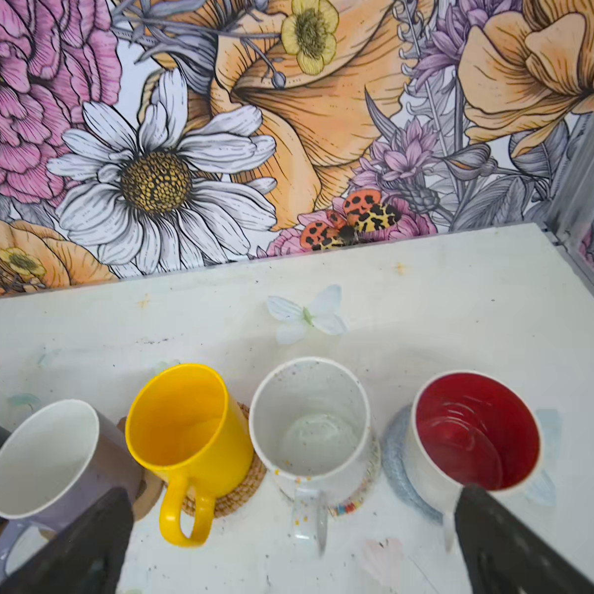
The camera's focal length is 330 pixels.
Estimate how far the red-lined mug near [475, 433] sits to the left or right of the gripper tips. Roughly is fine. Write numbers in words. seventeen centimetres right
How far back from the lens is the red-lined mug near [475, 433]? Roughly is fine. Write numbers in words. thirty centimetres
